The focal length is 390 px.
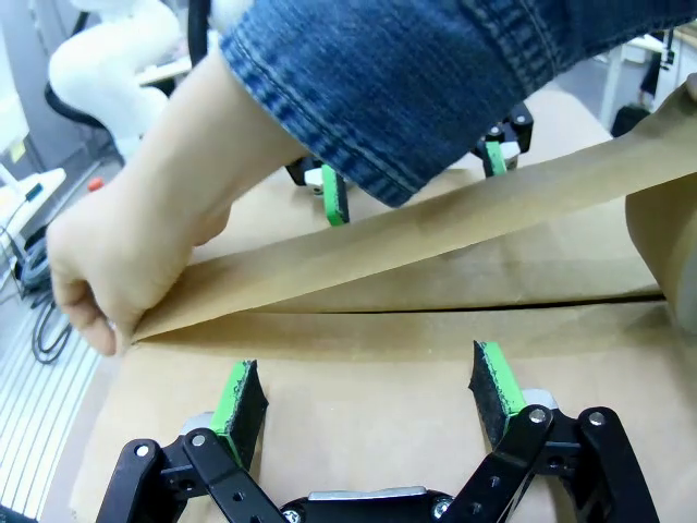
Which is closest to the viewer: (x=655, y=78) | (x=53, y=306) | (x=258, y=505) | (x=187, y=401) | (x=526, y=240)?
(x=258, y=505)

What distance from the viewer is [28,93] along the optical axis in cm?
204.7

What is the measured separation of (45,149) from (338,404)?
345.7 centimetres

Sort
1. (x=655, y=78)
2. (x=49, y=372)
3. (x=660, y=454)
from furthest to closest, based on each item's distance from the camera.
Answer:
(x=655, y=78)
(x=49, y=372)
(x=660, y=454)

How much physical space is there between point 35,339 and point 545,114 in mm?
922

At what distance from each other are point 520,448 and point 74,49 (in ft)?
2.098

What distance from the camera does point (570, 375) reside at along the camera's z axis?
0.131 metres

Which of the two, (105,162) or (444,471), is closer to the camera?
(444,471)

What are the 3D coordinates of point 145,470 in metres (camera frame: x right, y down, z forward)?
(-0.053, 0.052, 0.085)

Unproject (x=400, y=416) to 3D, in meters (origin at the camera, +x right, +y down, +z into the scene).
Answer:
(0.019, 0.053, 0.137)

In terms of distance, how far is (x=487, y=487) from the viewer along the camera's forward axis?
75 mm

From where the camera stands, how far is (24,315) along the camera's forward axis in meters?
0.568

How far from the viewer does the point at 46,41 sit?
203.2 centimetres

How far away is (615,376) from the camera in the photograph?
4.94 inches

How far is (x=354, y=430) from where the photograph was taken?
136mm

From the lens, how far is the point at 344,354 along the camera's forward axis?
6.11 inches

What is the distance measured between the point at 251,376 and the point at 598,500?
4.37 inches

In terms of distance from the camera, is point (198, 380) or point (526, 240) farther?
point (526, 240)

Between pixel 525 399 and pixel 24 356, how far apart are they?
2.403 ft

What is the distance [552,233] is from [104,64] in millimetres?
584

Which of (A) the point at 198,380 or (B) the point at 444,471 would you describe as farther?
(A) the point at 198,380

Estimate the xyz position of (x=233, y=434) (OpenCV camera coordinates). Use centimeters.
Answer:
(-3.4, 4.8, 10.7)

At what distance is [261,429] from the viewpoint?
0.135m
